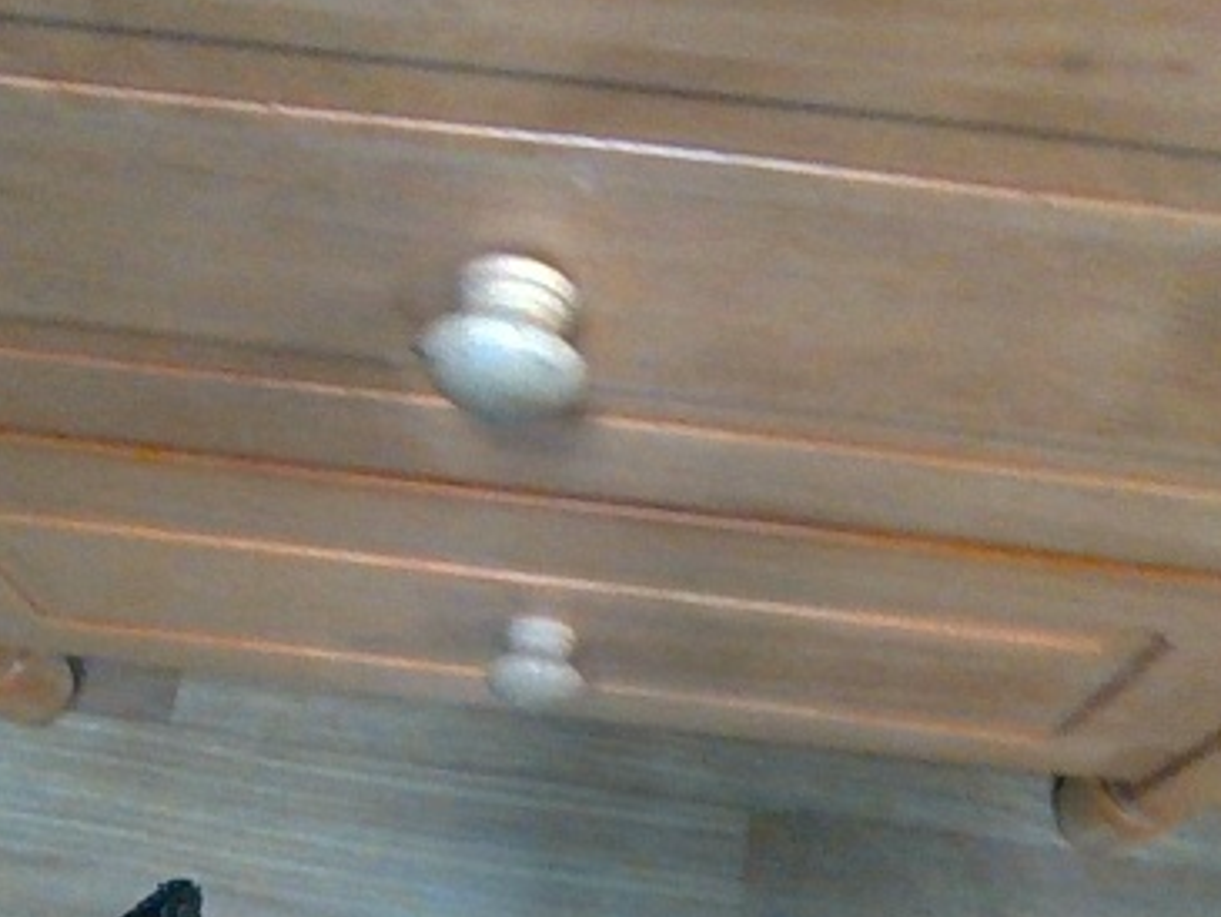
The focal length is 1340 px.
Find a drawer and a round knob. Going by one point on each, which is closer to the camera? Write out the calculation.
Drawer: pixel (31, 543), depth ≈ 33.2 cm
Round knob: pixel (500, 359), depth ≈ 19.7 cm
Depths: 19.7 < 33.2
Closer to the camera: round knob
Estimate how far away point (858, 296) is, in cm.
20.1
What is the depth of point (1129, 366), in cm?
20.9
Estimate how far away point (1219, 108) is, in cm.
16.0
